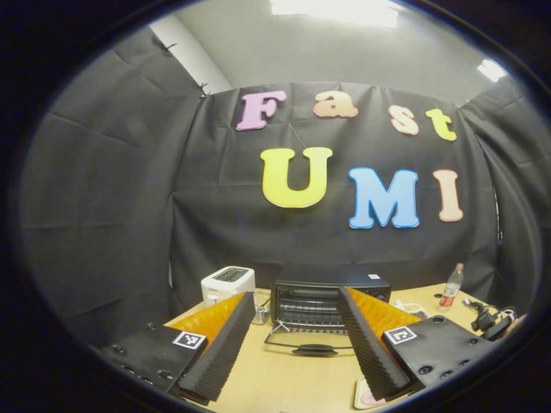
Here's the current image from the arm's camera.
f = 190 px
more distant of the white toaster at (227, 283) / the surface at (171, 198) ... The surface at (171, 198)
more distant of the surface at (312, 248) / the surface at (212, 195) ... The surface at (212, 195)
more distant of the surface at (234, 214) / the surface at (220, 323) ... The surface at (234, 214)
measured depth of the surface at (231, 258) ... 86.3 cm
